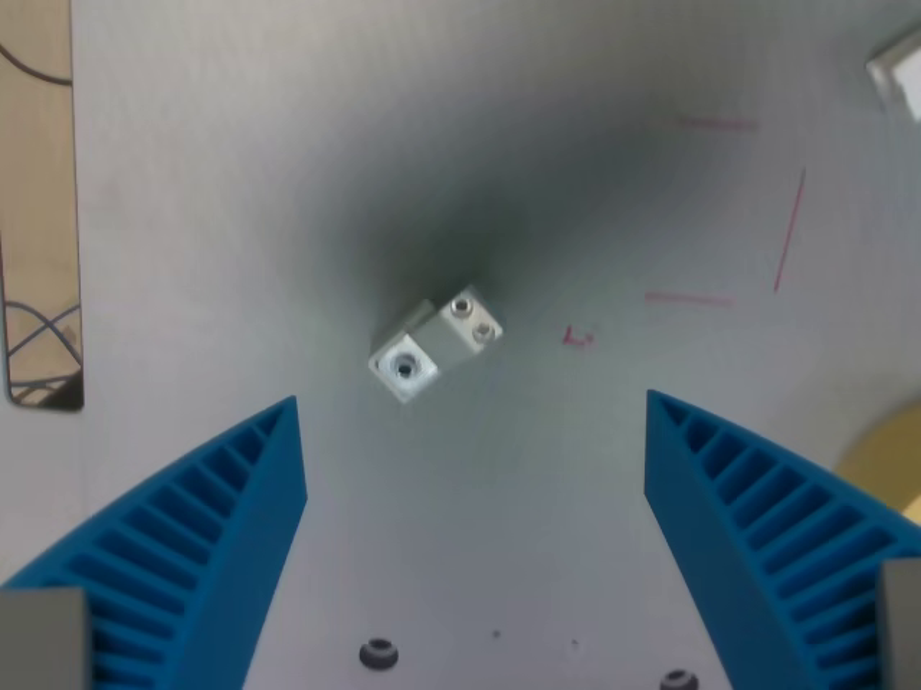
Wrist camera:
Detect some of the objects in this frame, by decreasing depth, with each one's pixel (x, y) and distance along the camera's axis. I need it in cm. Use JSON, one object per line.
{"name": "yellow round object", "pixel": [885, 463], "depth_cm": 35.3}
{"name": "silver metal bracket", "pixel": [430, 341], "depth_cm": 32.1}

